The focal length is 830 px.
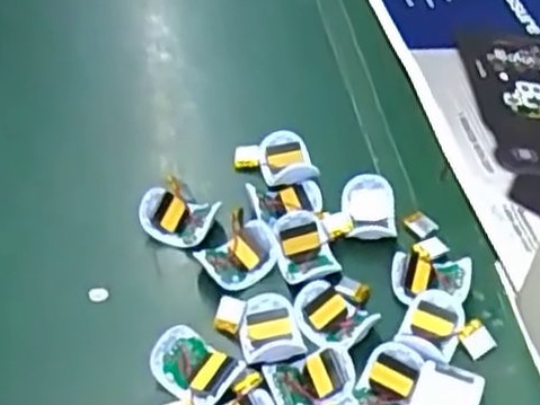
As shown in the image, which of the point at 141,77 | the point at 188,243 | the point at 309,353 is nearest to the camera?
the point at 309,353

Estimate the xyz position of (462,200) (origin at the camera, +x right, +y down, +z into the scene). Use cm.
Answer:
(11.6, -0.1, 49.2)

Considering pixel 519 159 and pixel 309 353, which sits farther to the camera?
pixel 519 159

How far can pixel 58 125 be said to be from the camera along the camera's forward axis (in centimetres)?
56.9

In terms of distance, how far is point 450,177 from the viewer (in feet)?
1.649

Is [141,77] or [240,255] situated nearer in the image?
[240,255]

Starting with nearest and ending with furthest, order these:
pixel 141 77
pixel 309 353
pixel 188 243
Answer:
pixel 309 353 → pixel 188 243 → pixel 141 77

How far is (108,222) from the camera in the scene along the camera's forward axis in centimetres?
49.4

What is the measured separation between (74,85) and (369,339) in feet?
0.967

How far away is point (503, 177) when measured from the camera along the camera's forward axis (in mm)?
506

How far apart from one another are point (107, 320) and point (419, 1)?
1.107 ft

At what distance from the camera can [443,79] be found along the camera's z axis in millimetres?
568

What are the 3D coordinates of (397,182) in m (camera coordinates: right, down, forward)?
(0.077, -0.012, 0.496)

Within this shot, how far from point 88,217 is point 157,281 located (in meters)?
0.065

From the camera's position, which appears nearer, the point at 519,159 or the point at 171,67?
the point at 519,159

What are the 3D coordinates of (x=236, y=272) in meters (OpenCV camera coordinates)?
(-0.018, 0.038, 0.456)

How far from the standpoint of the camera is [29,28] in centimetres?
66.6

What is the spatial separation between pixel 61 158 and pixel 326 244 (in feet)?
0.629

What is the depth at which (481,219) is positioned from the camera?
48.0 cm

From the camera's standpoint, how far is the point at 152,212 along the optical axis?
1.577ft

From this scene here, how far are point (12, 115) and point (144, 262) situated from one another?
17.8 cm

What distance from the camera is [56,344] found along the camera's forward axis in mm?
466

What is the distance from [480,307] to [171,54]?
0.912 ft
